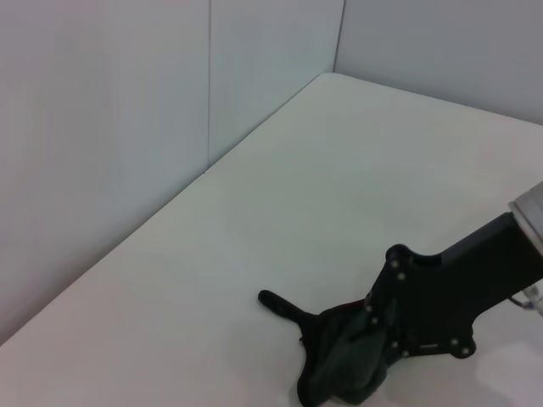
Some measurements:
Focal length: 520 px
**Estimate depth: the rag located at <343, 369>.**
That's 37 centimeters.

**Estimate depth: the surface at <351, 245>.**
That's 53 centimeters.

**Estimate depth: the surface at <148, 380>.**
That's 39 centimeters.

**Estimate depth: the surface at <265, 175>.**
That's 62 centimeters.

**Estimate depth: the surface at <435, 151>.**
That's 69 centimeters.

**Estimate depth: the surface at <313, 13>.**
That's 73 centimeters.

